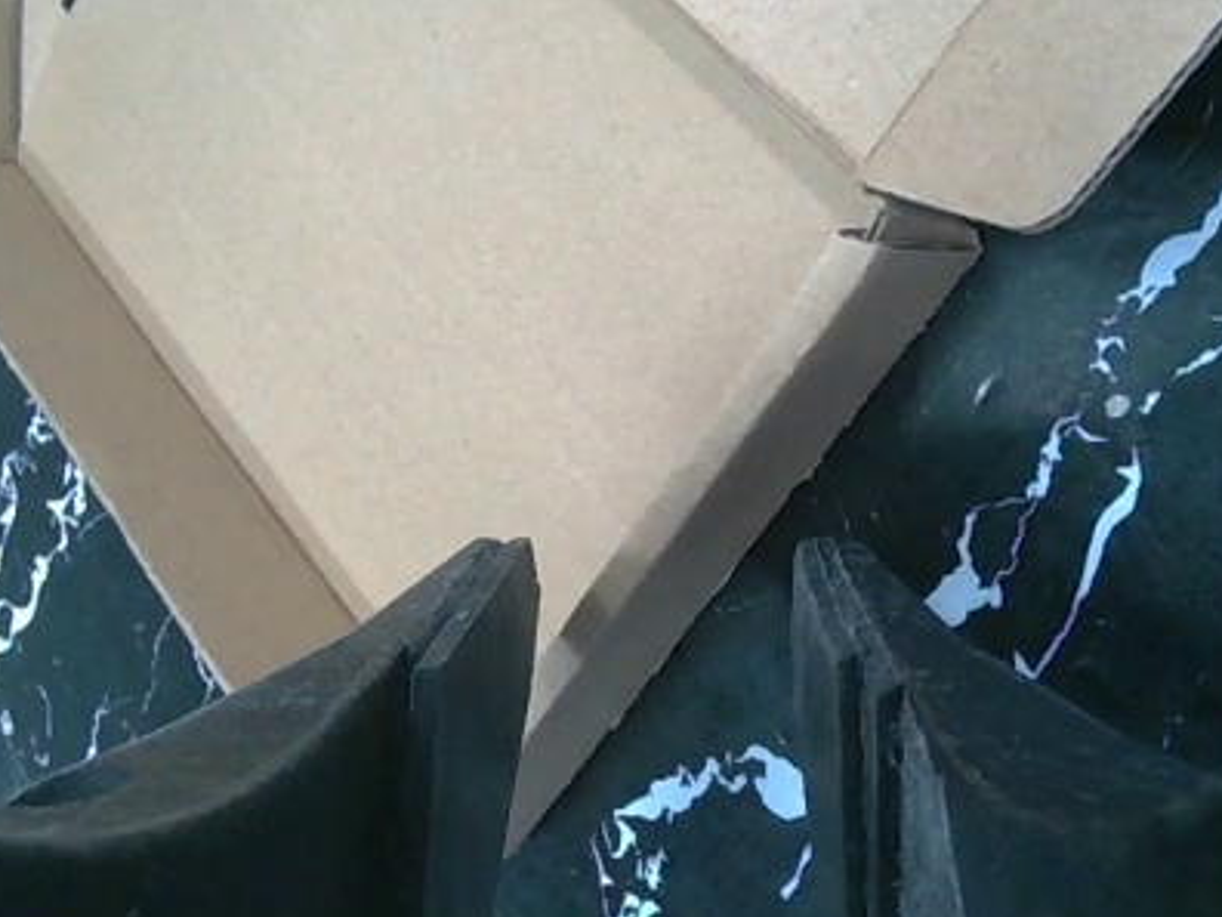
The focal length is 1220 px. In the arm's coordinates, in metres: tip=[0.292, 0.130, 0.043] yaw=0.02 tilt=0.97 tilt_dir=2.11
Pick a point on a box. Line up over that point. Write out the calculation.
Box: at (455, 106)
Spot straight below the gripper: (686, 554)
Gap right in the picture ≈ -0.061 m
Gap up in the picture ≈ 0.064 m
Picture right, in the arm's axes = (cos(yaw), sin(yaw)) = (cos(0.02), sin(0.02)) = (1.000, 0.020)
Picture up, in the arm's axes = (-sin(yaw), cos(yaw)) = (-0.020, 1.000)
Move = gap right · picture right + gap up · picture up = -0.061 · (1.000, 0.020) + 0.064 · (-0.020, 1.000) = (-0.062, 0.063) m
Target = tip + move = (0.292, 0.130) + (-0.062, 0.063) = (0.230, 0.193) m
Length of the move = √((-0.062)² + 0.063²) = 0.088 m
Lined up already (within 0.02 m)? 0.088 ≥ 0.02, so no
